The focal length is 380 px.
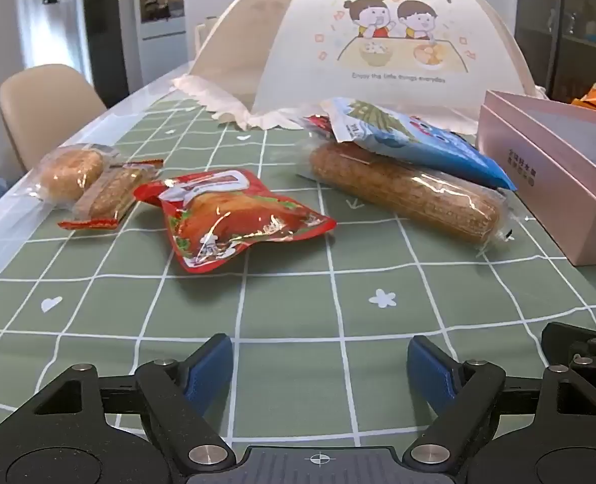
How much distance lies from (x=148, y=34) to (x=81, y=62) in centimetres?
120.0

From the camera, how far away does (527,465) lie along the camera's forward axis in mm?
49

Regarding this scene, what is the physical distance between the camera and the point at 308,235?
8.42 inches

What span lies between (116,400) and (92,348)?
0.093m

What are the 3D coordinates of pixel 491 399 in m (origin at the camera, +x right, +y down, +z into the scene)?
(0.043, 0.035, 0.072)

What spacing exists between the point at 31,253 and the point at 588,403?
1.039ft

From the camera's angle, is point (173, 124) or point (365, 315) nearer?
point (365, 315)

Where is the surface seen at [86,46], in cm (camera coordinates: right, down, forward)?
(-178.8, -163.9, 248.0)

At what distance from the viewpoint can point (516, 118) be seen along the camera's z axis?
27.0cm

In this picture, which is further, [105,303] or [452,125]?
[452,125]

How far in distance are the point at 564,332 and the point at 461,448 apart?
0.346ft

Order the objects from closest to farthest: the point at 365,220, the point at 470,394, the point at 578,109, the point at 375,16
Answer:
the point at 470,394, the point at 365,220, the point at 578,109, the point at 375,16

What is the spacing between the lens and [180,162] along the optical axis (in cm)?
33.6

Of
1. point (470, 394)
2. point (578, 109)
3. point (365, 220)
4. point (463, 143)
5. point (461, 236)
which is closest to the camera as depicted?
point (470, 394)

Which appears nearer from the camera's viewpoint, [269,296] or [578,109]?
[269,296]

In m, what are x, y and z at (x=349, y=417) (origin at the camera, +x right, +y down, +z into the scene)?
(0.019, 0.067, 0.133)

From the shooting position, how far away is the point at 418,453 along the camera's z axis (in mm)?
60

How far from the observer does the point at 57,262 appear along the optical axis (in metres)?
0.219

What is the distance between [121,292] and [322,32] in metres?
0.382

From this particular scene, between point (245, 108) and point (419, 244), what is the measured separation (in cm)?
31.3

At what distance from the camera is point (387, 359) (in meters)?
0.154

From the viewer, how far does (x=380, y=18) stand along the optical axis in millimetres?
410

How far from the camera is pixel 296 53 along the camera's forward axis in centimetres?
41.8
